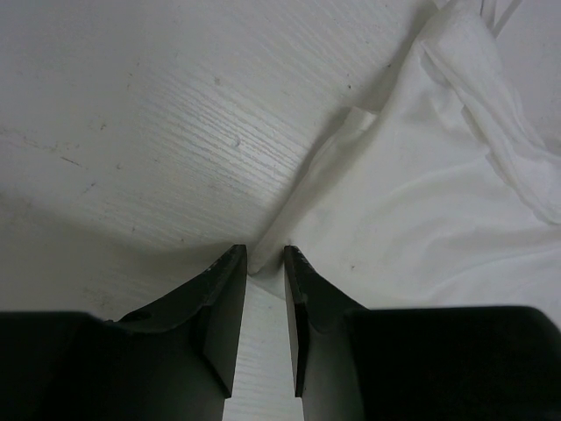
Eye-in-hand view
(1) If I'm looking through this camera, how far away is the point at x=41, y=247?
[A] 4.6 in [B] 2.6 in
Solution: A
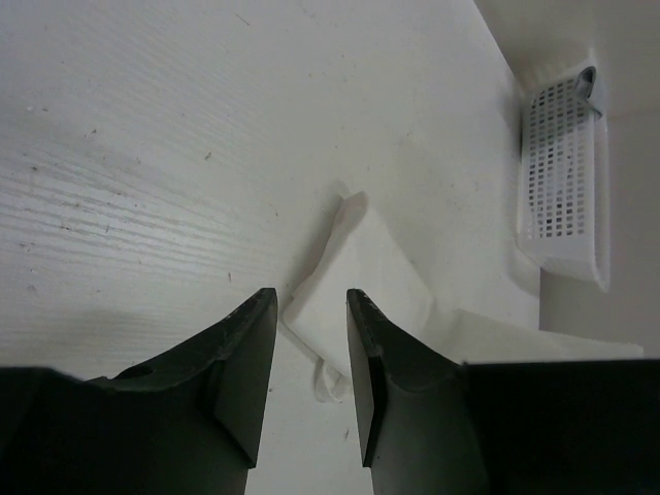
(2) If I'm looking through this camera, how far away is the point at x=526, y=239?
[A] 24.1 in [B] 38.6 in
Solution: A
